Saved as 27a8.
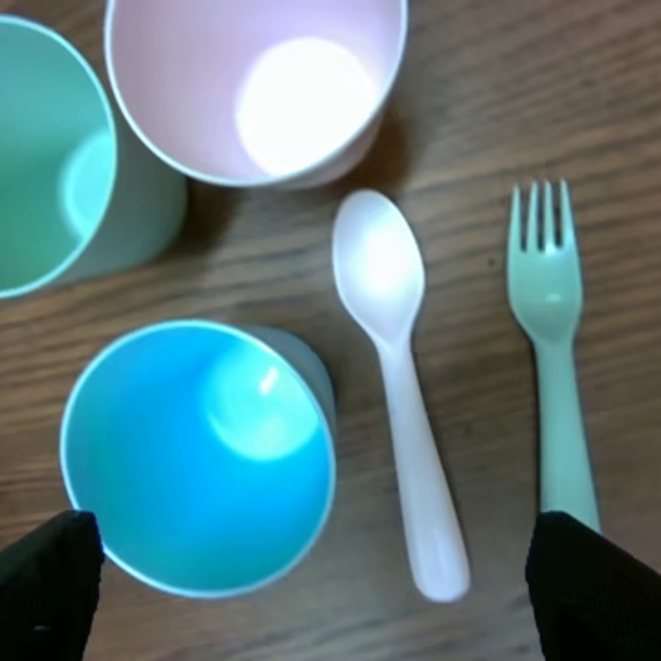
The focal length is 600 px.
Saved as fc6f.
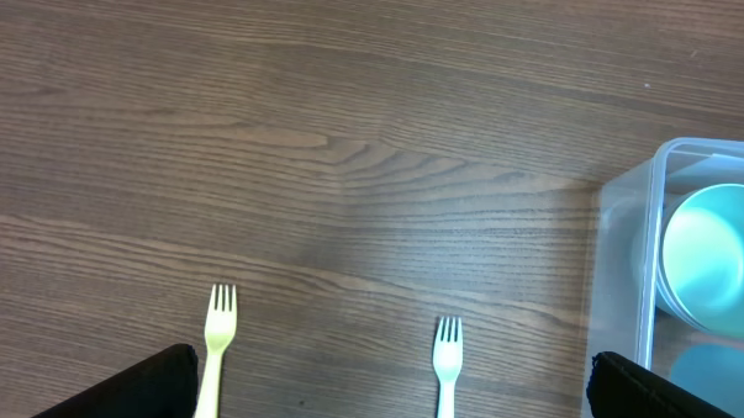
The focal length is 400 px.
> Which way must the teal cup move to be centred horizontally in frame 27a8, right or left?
right
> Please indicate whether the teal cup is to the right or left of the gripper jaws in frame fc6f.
right
